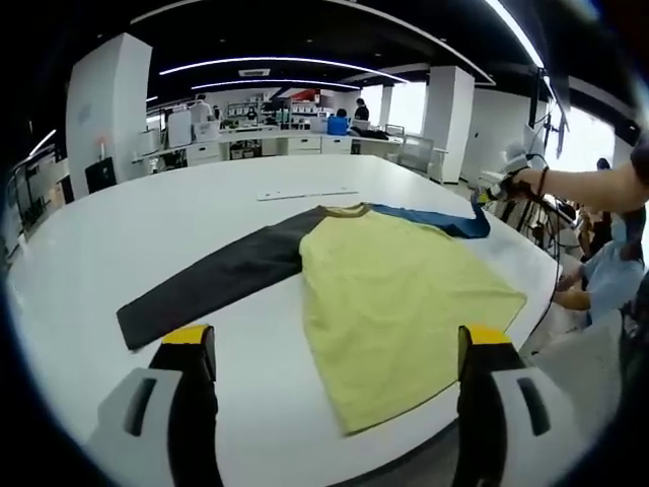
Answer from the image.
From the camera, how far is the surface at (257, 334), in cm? Roughly 22.0cm.
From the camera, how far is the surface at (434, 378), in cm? Roughly 17.5cm.
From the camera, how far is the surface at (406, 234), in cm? Roughly 42.0cm.
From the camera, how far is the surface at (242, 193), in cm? Roughly 57.6cm.
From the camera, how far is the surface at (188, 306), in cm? Roughly 23.0cm.
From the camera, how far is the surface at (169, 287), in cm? Roughly 24.9cm.
